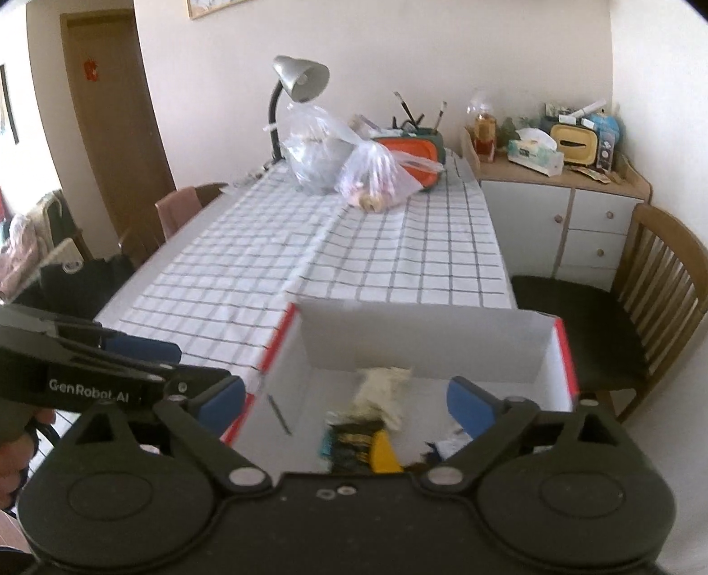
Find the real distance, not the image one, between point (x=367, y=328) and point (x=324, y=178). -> 0.607 metres
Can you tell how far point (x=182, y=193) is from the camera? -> 0.997 metres
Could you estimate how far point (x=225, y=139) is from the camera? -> 1.219 metres
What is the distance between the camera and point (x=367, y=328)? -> 0.352 metres
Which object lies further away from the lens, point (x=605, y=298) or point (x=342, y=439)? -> point (x=605, y=298)
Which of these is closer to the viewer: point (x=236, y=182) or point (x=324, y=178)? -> point (x=324, y=178)
